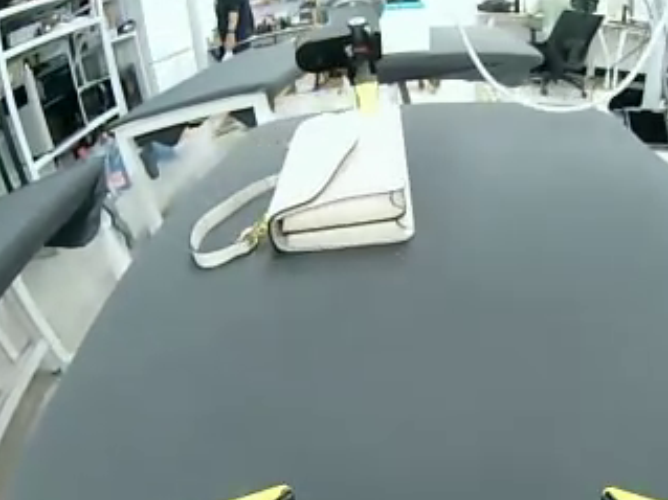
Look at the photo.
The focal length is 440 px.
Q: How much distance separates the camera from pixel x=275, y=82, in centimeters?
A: 151.2 centimeters
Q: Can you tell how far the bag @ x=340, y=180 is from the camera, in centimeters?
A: 43.9 centimeters
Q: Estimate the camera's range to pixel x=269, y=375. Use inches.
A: 12.5 inches
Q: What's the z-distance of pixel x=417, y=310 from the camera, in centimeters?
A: 34.3 centimeters
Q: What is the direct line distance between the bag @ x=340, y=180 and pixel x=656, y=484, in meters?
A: 0.373 meters
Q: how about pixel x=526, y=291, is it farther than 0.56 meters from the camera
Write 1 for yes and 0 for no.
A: 0
